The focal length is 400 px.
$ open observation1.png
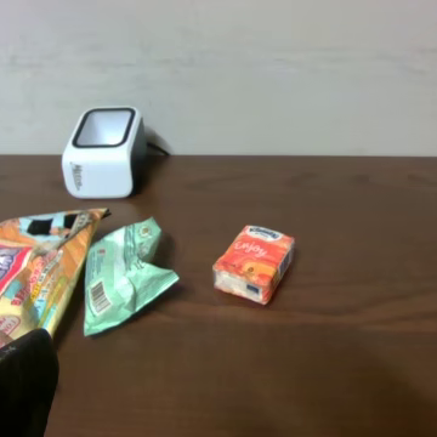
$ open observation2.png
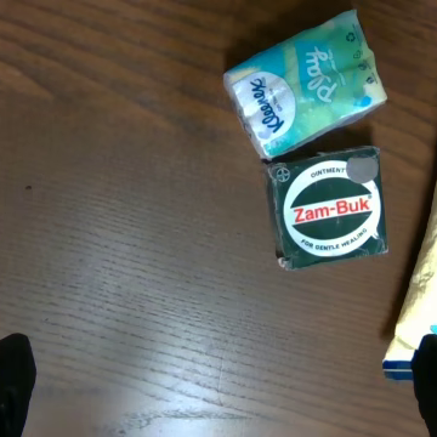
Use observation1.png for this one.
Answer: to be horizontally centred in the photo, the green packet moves right.
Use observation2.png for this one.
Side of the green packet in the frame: right.
